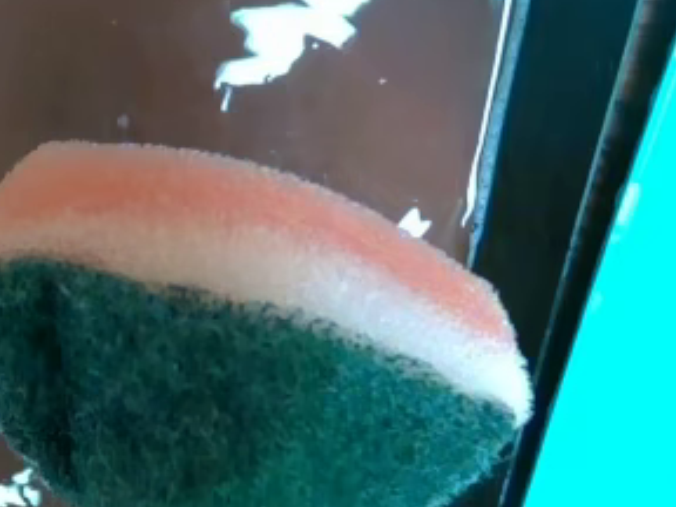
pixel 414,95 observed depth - 217 mm
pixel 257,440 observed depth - 63 mm
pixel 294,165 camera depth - 214 mm
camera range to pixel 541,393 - 237 mm
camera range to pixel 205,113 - 206 mm
